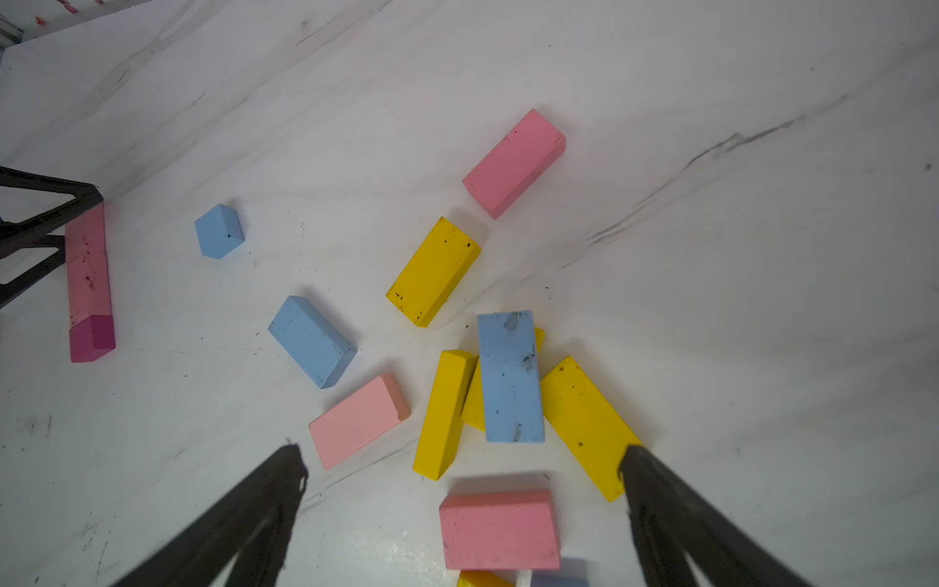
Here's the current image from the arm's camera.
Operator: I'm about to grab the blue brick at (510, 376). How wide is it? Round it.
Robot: 3 cm
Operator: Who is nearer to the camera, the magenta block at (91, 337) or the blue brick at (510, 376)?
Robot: the blue brick
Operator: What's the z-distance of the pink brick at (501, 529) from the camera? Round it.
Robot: 17 cm
